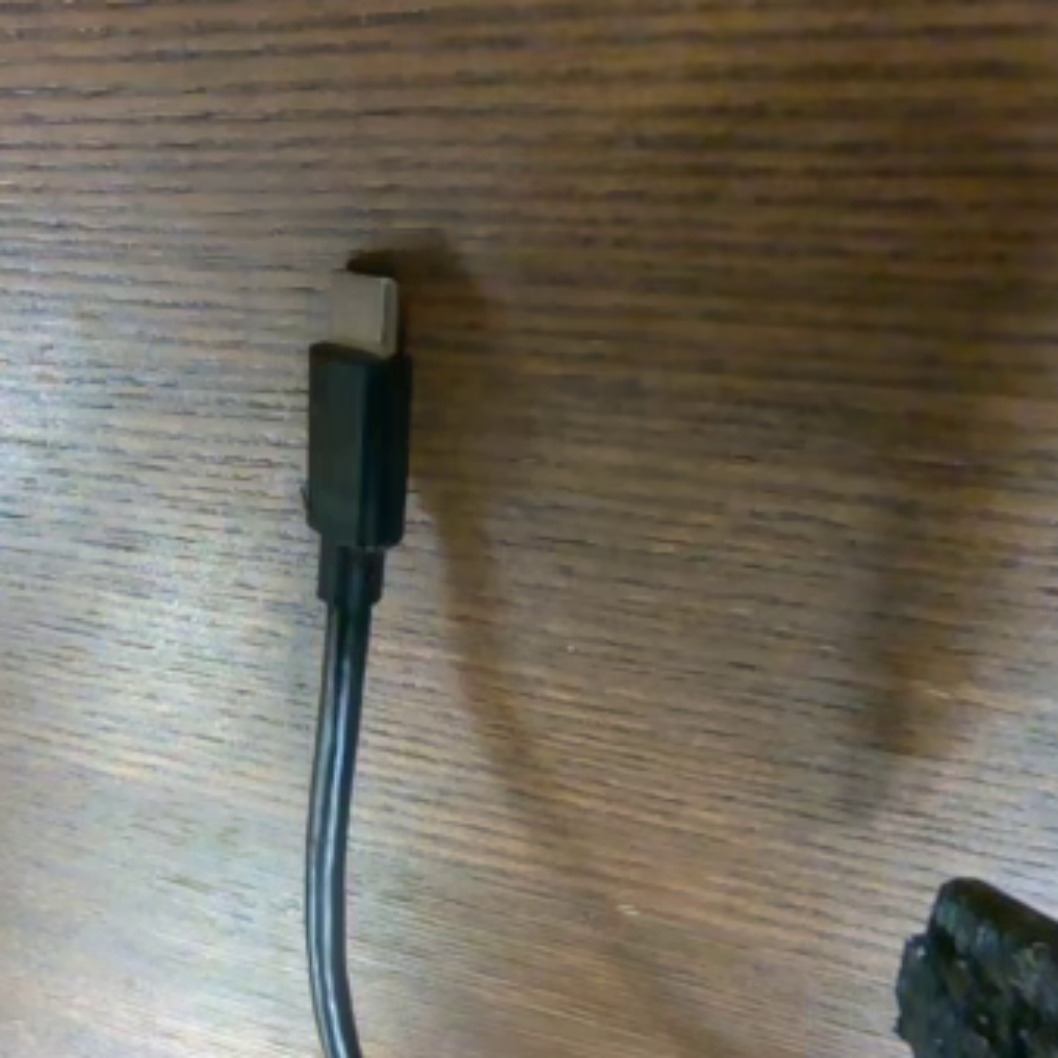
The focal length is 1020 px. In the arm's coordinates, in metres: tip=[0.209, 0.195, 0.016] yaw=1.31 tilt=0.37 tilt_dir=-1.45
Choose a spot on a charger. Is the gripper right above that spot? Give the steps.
Charger: at (332, 806)
Going straight down, the gripper lands at: (529, 732)
Gap right in the picture ~ -0.018 m
Gap up in the picture ~ -0.003 m
Picture right, in the arm's axes = (cos(yaw), sin(yaw)) = (cos(1.31), sin(1.31)) = (0.258, 0.966)
Picture up, in the arm's axes = (-sin(yaw), cos(yaw)) = (-0.966, 0.258)
Move = gap right * picture right + gap up * picture up = -0.018 * (0.258, 0.966) + (-0.003) * (-0.966, 0.258) = (-0.002, -0.018) m
New position = tip + move = (0.209, 0.195) + (-0.002, -0.018) = (0.207, 0.177) m
Length of the move = sqrt((-0.002)**2 + (-0.018)**2) = 0.018 m
Lined up (within 0.02 m)? 0.018 < 0.02, so yes
